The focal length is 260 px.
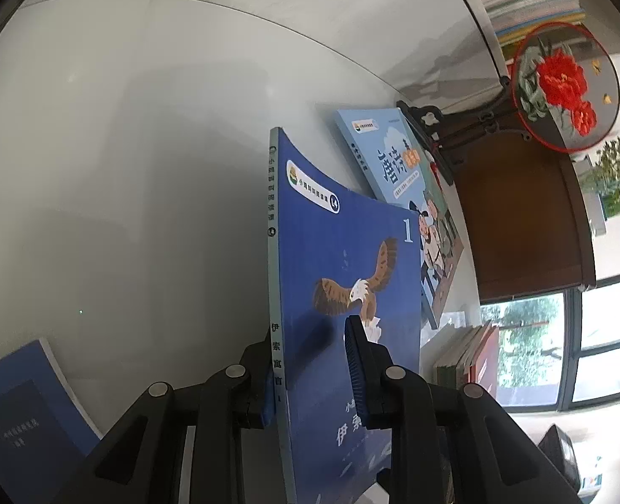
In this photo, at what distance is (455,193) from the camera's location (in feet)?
1.287

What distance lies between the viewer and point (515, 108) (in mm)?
223

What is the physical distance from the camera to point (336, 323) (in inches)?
4.99

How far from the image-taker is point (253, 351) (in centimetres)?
9.2

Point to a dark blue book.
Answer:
(19, 417)

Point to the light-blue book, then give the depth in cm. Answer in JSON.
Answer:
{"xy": [398, 165], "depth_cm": 23.5}

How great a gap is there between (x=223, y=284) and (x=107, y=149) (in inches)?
3.35

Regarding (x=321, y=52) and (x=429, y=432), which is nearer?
(x=429, y=432)

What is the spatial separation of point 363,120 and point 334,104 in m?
0.031

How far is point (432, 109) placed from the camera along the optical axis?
0.282m

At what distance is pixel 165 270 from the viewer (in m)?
0.095

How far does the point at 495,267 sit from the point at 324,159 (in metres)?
0.404

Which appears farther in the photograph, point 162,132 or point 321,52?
point 321,52

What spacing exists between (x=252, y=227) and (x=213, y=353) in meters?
0.063

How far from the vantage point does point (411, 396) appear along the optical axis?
65 millimetres

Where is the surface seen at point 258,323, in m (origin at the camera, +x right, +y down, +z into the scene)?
(-0.025, 0.034, 0.119)

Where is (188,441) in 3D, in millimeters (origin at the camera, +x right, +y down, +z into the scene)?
(-53, 81, 80)

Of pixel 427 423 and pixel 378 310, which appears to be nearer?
pixel 427 423

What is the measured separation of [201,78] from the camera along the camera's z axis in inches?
4.82
